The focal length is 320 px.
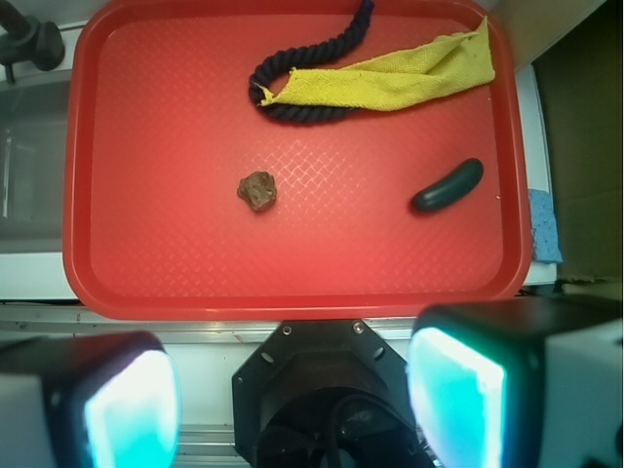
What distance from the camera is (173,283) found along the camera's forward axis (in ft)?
0.914

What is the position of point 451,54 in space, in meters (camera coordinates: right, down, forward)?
(0.138, -0.164, 0.273)

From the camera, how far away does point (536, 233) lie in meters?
0.278

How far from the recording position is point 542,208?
0.918 ft

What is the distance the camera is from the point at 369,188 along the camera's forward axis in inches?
11.35

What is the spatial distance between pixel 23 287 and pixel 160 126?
19.5cm

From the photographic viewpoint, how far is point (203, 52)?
0.292 metres

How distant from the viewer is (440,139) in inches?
11.51

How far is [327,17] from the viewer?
297 millimetres

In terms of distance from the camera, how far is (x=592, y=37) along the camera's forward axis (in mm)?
237

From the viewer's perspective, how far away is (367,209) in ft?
0.942

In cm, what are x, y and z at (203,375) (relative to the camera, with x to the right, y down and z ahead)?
(-8.1, 12.0, 27.7)

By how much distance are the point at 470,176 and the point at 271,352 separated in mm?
224

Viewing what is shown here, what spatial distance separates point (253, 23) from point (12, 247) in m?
0.309

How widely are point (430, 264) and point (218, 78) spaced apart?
0.257m

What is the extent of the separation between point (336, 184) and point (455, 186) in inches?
4.01

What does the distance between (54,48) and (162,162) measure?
15.5cm

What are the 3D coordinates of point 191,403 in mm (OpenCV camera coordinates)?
(-92, 144, 275)
